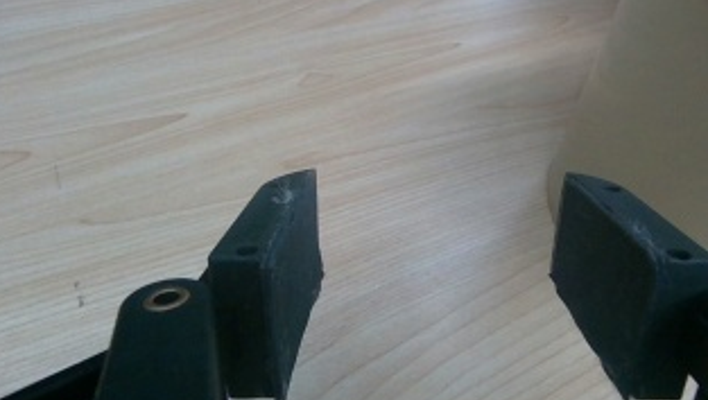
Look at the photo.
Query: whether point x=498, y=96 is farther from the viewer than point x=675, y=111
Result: Yes.
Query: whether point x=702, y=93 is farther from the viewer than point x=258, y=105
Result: No.
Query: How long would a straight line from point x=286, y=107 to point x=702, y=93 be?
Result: About 195 millimetres, straight-line.
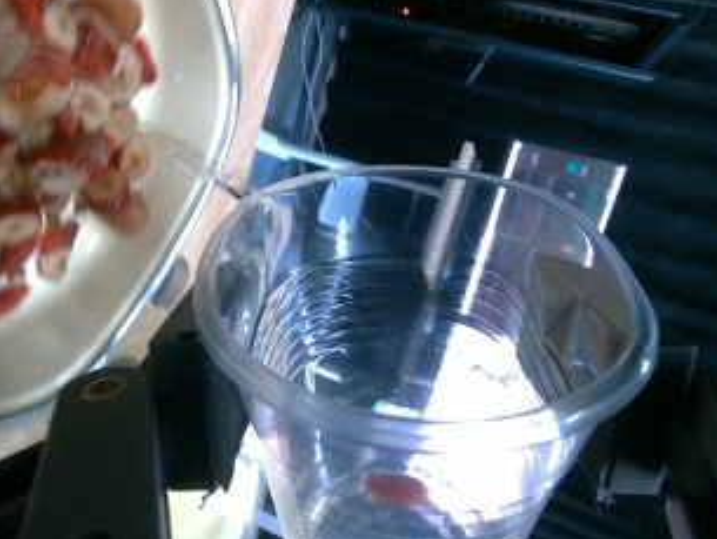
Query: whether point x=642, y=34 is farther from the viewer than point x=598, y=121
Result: No.
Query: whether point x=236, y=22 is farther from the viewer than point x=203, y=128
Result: Yes.
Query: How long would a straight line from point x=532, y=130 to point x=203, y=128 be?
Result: About 1970 millimetres, straight-line.
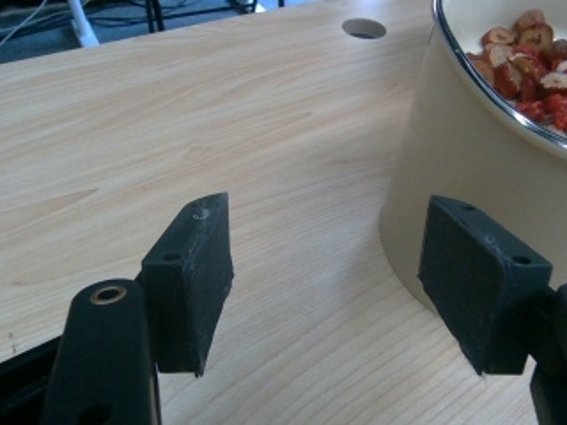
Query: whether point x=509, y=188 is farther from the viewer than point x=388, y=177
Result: No.
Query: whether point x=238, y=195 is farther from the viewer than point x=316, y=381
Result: Yes.
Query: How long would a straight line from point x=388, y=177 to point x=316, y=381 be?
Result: About 153 millimetres, straight-line.
